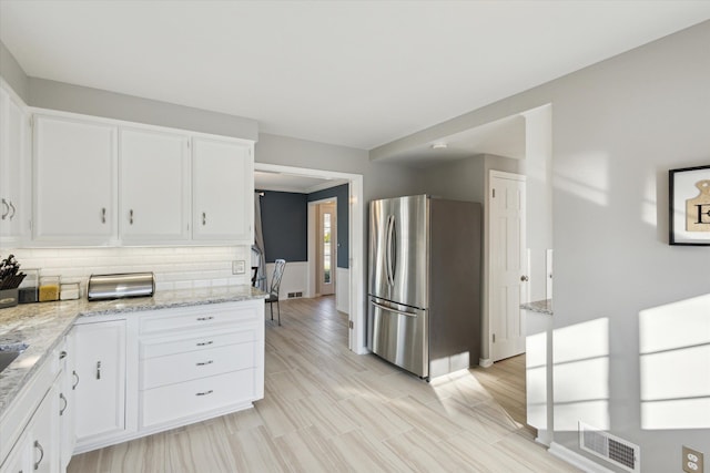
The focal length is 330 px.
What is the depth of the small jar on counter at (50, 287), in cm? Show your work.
Opposite edges: (49, 275), (49, 302)
Physical span ≈ 18.6 cm
Span in pixels = 302 - 275 = 27 px
Depth = focal length * physical span / span in pixels = 330 * 18.6 / 27 = 227.3 cm
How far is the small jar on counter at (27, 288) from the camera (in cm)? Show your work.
Opposite edges: (30, 268), (27, 303)
Physical span ≈ 24.2 cm
Span in pixels = sqrt((30 - 27)^2 + (303 - 268)^2) = 35 px
Depth = focal length * physical span / span in pixels = 330 * 24.2 / 35 = 228.2 cm
